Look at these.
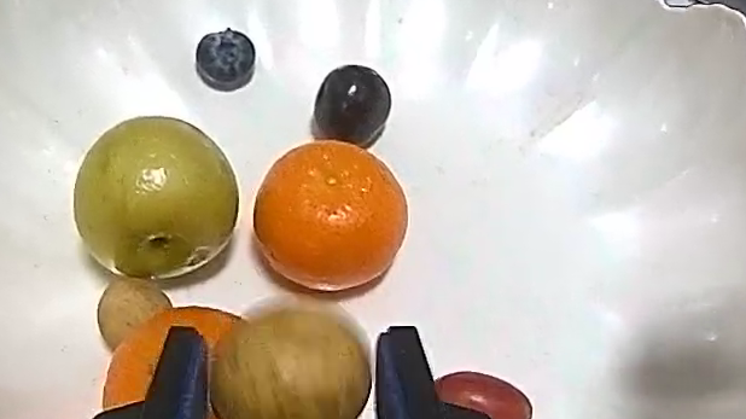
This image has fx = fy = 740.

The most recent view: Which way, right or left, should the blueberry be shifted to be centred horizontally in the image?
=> Right.
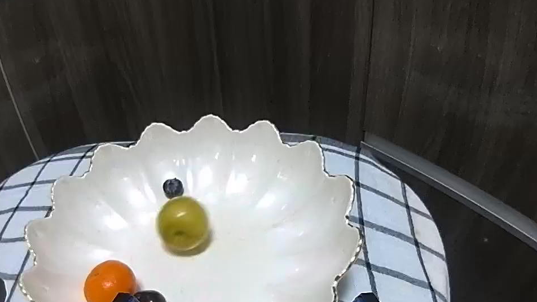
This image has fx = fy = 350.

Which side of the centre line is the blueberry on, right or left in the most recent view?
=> Left.
